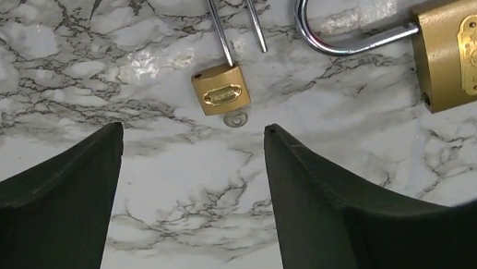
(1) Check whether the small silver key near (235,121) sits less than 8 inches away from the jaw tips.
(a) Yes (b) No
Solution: a
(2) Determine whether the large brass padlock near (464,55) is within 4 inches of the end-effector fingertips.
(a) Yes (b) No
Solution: b
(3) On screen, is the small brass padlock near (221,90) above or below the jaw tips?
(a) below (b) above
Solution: b
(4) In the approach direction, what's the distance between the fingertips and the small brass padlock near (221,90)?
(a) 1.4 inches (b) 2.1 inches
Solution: b
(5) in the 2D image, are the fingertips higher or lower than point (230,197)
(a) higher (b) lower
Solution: a
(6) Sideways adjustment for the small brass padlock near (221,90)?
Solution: 0.6 inches to the right
